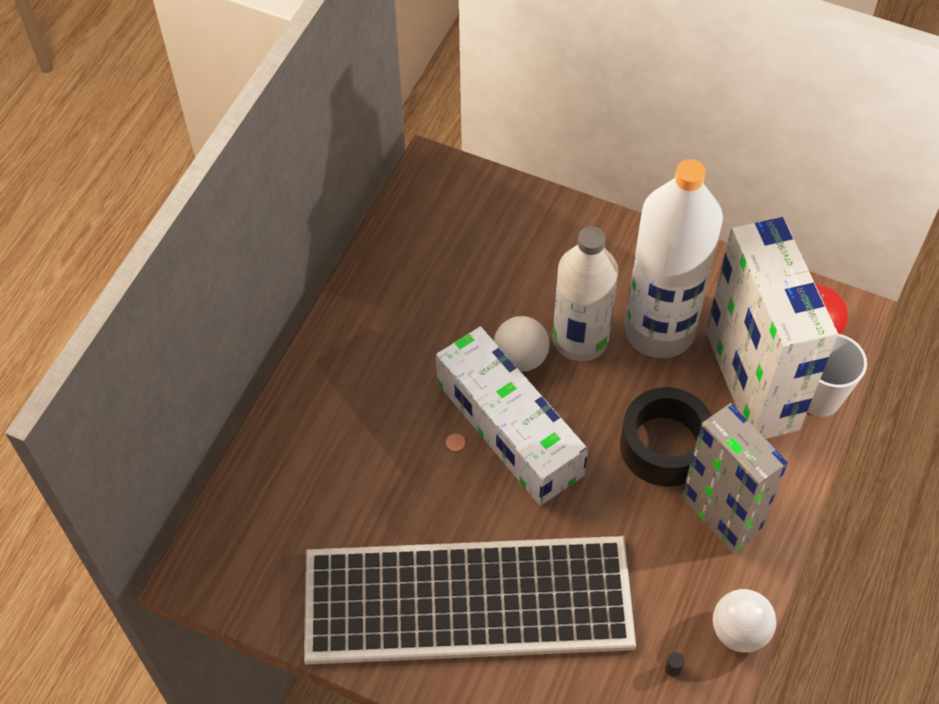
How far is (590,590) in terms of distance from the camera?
1.602 metres

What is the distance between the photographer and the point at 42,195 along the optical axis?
3.008m

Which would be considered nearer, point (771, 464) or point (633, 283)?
point (771, 464)

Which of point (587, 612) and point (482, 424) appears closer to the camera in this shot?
point (587, 612)

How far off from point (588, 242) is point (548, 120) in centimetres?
52.6

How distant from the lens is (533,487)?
1.655 metres

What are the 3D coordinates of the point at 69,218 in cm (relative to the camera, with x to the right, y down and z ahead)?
(-81.9, -27.3, 297.7)

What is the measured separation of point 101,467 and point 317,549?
0.280 metres

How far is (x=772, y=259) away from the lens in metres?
1.582

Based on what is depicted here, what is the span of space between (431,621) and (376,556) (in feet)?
0.323

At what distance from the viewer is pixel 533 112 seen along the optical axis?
2087 millimetres

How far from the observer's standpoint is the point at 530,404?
5.447 feet

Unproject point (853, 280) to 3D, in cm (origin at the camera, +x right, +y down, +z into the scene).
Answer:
(55.1, -10.3, 208.8)

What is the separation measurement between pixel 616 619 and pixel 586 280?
0.376 metres

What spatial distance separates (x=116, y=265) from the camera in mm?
2916

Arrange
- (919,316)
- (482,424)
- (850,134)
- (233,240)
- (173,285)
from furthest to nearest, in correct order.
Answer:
(919,316) → (850,134) → (482,424) → (233,240) → (173,285)

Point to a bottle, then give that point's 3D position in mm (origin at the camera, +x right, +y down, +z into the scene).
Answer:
[584, 297], at (131, -62, 1650)

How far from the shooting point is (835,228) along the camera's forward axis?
2.014 meters
